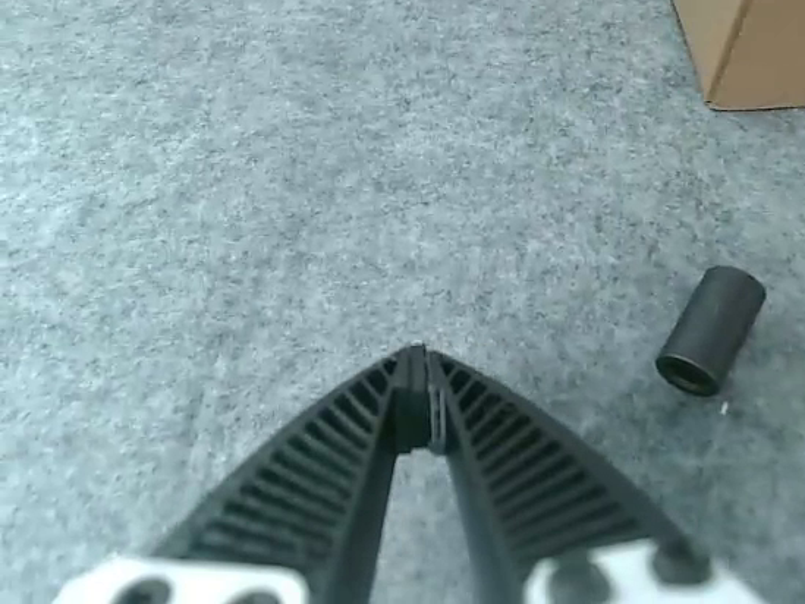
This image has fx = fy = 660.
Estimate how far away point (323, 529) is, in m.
0.08
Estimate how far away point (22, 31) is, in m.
0.27
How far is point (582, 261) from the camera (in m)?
0.21
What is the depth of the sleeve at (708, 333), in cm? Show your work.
True size ≈ 3.7 cm
Opposite edges: (681, 389), (740, 270)
Apparent size = √((740 − 681)² + (389 − 270)²) = 133 px
Distance from the camera = focal length × true size ÷ apparent size = 660 × 3.7 ÷ 133 = 18.4 cm
